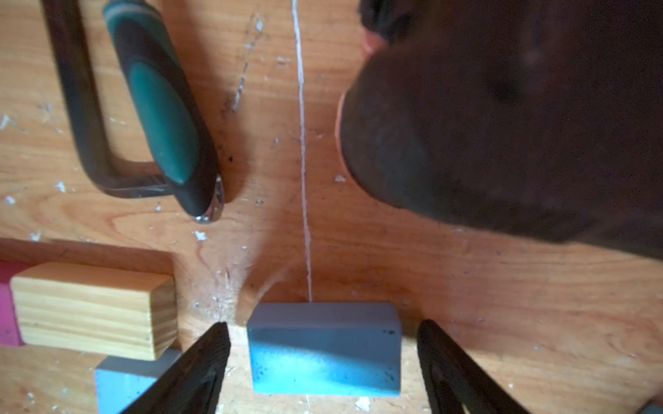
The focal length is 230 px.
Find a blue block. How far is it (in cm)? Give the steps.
Position in the image: (322, 349)
Opposite edges: (249, 350), (401, 350)
Size in the image = 401 - 249 = 152 px
Actual size ≈ 5.6 cm
Depth = focal length × actual size / size in the image = 230 × 5.6 / 152 = 8.5 cm
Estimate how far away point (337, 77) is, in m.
0.083
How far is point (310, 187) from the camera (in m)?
0.091
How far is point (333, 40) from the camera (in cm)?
8.1
